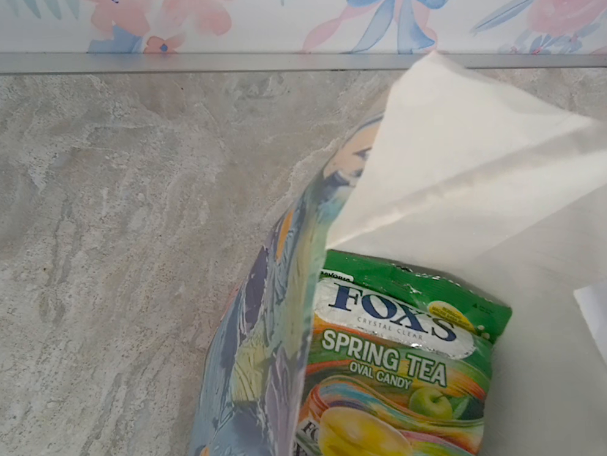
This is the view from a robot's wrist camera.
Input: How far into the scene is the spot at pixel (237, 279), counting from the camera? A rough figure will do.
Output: Around 14 inches
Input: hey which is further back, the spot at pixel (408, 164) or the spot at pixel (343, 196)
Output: The spot at pixel (408, 164)
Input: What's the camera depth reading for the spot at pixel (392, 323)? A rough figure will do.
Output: Around 10 inches
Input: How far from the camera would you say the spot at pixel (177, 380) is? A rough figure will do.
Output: Around 12 inches
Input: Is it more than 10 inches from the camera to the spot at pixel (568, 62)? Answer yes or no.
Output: Yes
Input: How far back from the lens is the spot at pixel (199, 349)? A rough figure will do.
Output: Around 13 inches
